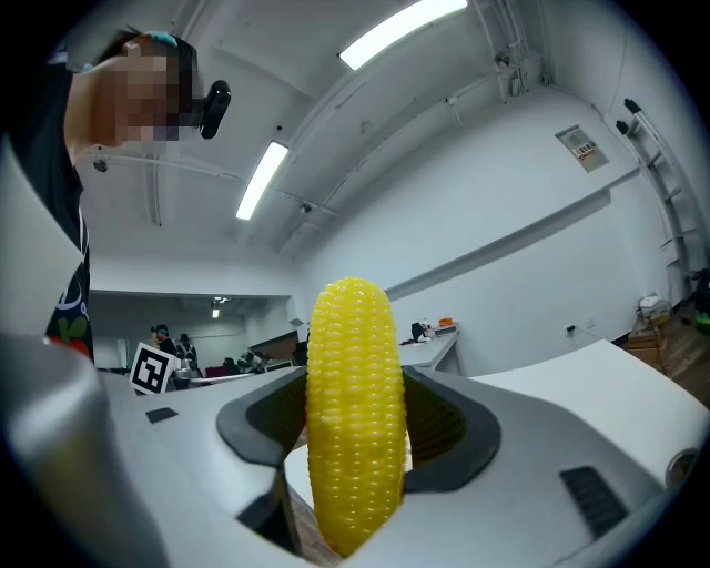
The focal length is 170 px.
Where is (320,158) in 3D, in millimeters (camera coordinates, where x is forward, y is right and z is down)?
(2000, -477, -1768)

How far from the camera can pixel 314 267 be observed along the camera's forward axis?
10.750 feet

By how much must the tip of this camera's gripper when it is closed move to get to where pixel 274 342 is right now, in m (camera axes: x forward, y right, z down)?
(4.785, -2.532, 1.820)

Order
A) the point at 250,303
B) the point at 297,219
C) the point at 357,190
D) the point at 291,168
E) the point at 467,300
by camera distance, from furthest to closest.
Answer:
1. the point at 250,303
2. the point at 297,219
3. the point at 357,190
4. the point at 291,168
5. the point at 467,300

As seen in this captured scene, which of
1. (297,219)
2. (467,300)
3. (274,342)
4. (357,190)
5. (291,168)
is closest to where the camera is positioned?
(467,300)

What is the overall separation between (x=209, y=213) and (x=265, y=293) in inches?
71.73

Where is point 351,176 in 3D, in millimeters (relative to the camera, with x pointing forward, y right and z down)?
(2205, -42, -1568)

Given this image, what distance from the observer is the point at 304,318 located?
134.36 inches

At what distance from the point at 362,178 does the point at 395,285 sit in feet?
5.471

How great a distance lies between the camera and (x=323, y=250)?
122.29 inches

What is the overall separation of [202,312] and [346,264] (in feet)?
20.790

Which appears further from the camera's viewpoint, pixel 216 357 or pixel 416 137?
pixel 216 357

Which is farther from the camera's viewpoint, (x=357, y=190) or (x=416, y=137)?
(x=357, y=190)

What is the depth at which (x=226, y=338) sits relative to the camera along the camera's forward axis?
5442mm

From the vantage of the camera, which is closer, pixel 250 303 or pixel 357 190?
pixel 357 190

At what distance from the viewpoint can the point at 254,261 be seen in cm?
306.8

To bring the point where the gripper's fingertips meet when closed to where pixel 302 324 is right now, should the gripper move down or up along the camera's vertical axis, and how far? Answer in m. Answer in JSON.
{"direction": "down", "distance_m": 0.829}

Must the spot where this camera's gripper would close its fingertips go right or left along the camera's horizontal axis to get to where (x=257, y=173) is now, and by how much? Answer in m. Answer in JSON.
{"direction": "left", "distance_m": 1.041}

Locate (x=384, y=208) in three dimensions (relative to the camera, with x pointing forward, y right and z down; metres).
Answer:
(2.221, 0.429, -1.072)

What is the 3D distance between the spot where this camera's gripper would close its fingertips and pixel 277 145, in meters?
1.977

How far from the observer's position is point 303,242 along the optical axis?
3.493 meters

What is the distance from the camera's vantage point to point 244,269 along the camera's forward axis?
2877 mm

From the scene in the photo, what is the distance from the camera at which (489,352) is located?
55.25 inches

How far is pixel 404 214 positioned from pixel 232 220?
2.980 m

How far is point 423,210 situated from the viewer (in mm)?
1857

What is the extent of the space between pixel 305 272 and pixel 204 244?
6.767ft

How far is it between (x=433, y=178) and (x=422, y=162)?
313mm
